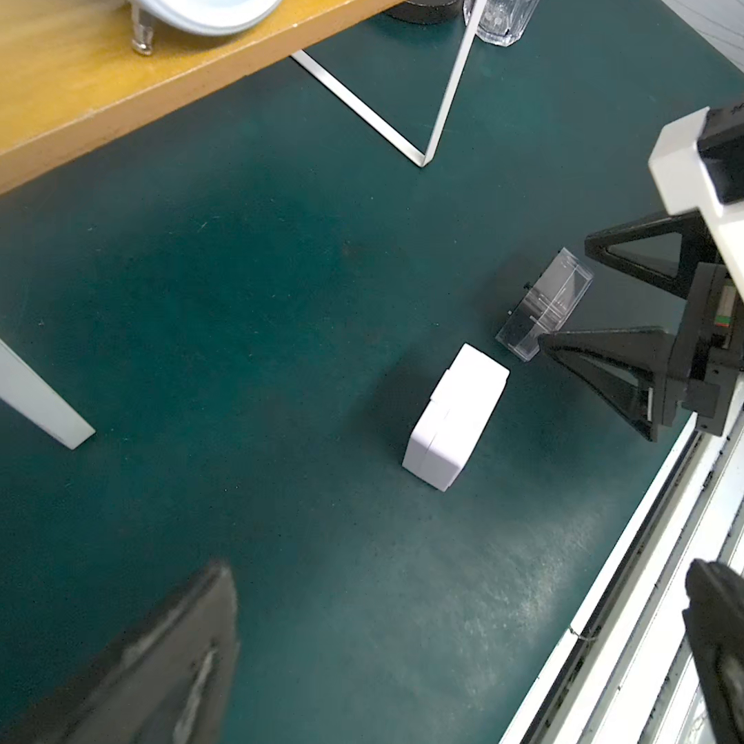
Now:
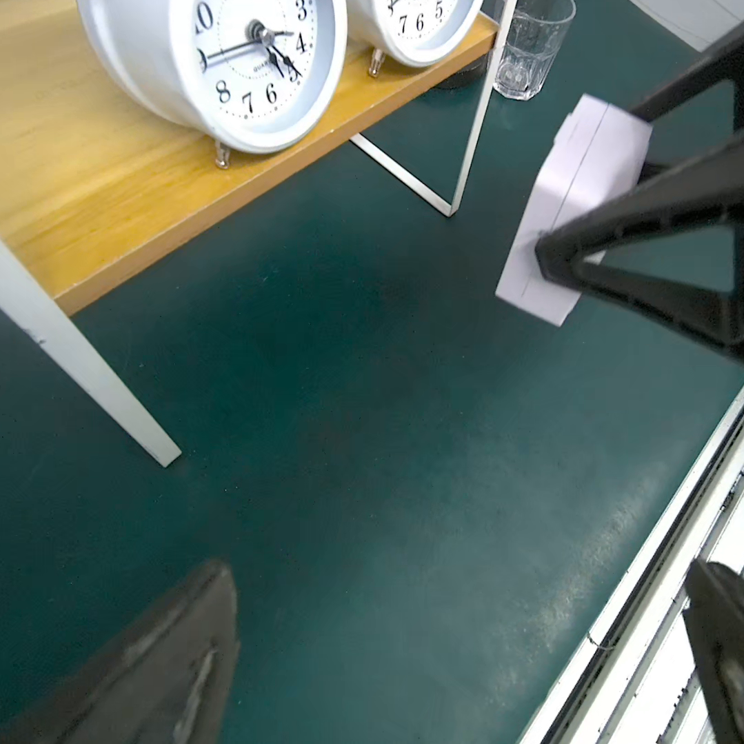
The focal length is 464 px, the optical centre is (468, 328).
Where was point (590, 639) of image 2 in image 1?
[571, 630]
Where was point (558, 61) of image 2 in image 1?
[541, 6]
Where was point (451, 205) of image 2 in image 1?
[425, 154]
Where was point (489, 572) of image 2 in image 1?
[465, 564]
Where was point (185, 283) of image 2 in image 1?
[100, 224]
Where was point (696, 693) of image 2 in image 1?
[678, 685]
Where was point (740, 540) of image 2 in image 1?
[721, 522]
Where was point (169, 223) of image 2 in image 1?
[61, 119]
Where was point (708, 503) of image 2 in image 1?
[689, 484]
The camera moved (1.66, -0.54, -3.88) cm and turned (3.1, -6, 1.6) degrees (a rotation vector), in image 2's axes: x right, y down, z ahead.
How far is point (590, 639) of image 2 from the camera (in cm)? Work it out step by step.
Match in image 1: (571, 630)
Lens distortion: small, but non-square pixels can throw off triangulation
Estimated depth ≈ 29.3 cm
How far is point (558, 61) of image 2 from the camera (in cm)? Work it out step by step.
Match in image 1: (541, 6)
Lens distortion: small, but non-square pixels can throw off triangulation
Estimated depth ≈ 57.6 cm
